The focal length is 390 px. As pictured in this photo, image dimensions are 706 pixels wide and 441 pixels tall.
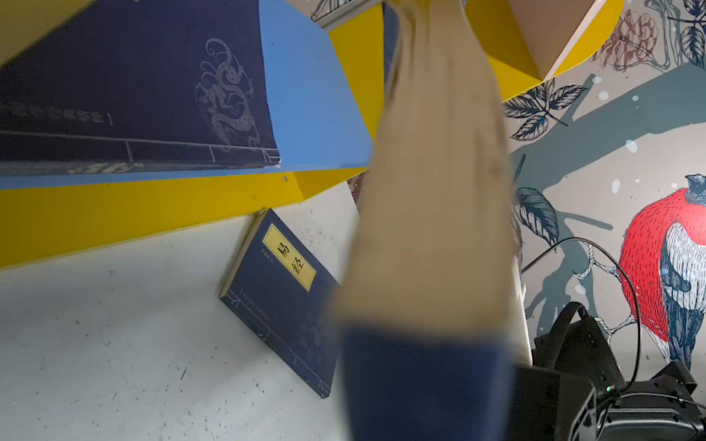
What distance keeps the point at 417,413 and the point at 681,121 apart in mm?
827

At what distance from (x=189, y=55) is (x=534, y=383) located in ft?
0.950

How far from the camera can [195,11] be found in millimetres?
224

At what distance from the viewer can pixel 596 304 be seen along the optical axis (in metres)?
0.723

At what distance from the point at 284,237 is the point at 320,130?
0.159m

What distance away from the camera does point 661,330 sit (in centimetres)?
68.6

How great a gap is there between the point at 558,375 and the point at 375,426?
239mm

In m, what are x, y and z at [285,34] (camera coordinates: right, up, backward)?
(-0.072, 0.190, -0.422)

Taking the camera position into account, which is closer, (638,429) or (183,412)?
(183,412)

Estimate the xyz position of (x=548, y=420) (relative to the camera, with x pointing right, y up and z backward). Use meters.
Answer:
(0.133, -0.125, -0.267)

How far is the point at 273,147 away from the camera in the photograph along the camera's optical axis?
279 millimetres

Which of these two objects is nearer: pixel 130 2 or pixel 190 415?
pixel 130 2

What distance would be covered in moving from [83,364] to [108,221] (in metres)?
0.094

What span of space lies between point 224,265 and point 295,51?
22.8 cm

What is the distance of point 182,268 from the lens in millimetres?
402

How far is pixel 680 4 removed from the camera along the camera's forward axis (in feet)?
1.974

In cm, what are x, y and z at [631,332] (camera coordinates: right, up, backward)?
(52.7, -19.8, -70.7)

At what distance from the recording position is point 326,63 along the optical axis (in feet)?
1.676

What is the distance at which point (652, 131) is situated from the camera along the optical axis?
64.3 centimetres

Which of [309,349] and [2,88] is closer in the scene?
[2,88]

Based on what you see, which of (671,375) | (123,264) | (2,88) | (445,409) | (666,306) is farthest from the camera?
(666,306)

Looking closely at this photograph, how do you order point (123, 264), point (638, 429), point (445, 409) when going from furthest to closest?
point (638, 429), point (123, 264), point (445, 409)

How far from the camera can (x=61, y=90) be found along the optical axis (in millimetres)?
158
